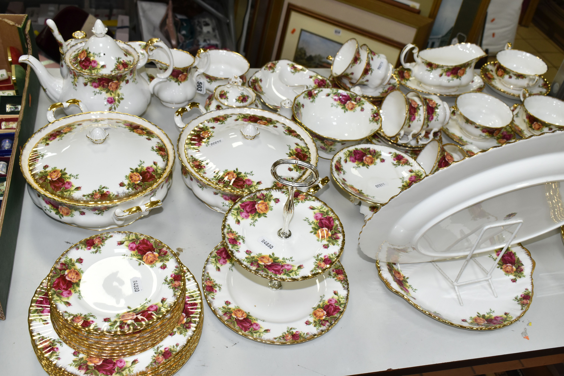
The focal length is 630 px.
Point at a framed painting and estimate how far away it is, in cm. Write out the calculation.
Pixel: (325, 39)
Opposite edges: (281, 33), (402, 47)
Size in the image = sqrt((402 - 281)**2 + (47 - 33)**2) = 122 px
Actual size ~ 39.0 cm
Depth = focal length * actual size / size in the image = 630 * 39.0 / 122 = 201.4 cm
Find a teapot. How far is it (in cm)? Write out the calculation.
Pixel: (101, 74)
Opposite edges: (20, 61), (171, 71)
Size in the image = sqrt((171 - 20)**2 + (71 - 61)**2) = 151 px
Actual size ~ 25.7 cm
Depth = focal length * actual size / size in the image = 630 * 25.7 / 151 = 107.2 cm
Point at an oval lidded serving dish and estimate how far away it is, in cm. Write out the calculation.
Pixel: (97, 167)
Opposite edges: (21, 167), (172, 166)
Size in the image = sqrt((172 - 21)**2 + (167 - 166)**2) = 151 px
Actual size ~ 22.9 cm
Depth = focal length * actual size / size in the image = 630 * 22.9 / 151 = 95.5 cm
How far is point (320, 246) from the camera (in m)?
0.879
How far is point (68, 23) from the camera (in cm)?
166.5
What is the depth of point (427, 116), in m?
1.166
